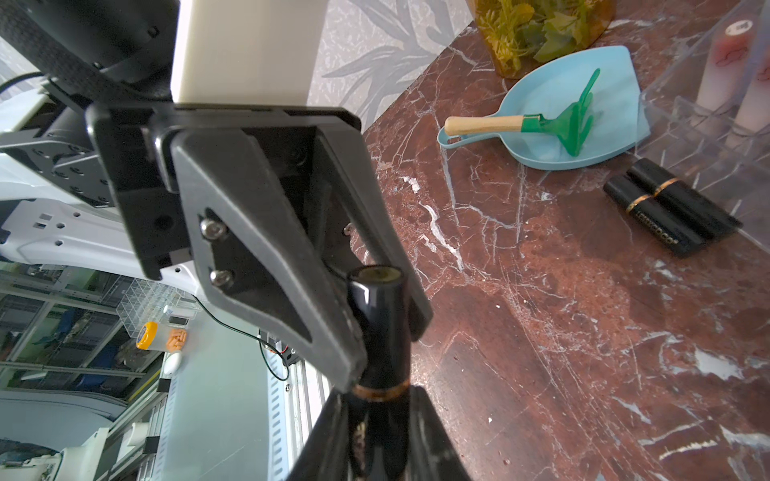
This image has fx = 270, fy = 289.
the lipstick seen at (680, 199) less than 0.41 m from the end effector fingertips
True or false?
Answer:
True.
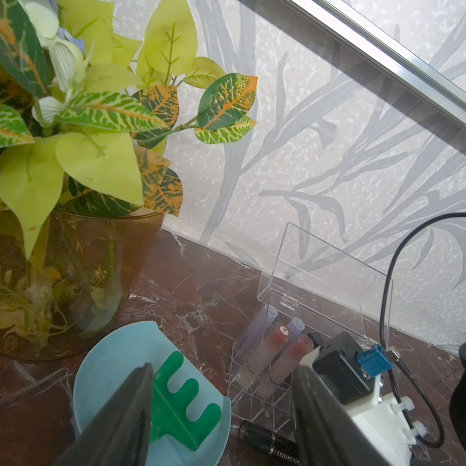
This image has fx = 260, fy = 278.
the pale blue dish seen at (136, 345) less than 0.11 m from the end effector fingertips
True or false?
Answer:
False.
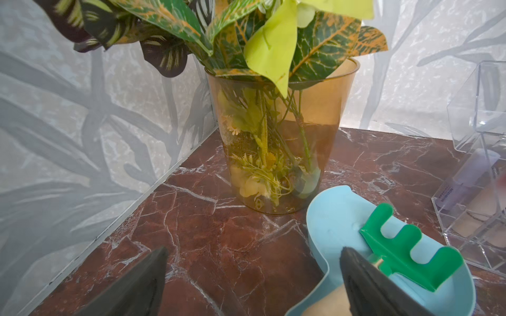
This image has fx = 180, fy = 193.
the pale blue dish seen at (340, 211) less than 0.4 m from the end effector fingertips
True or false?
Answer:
True.
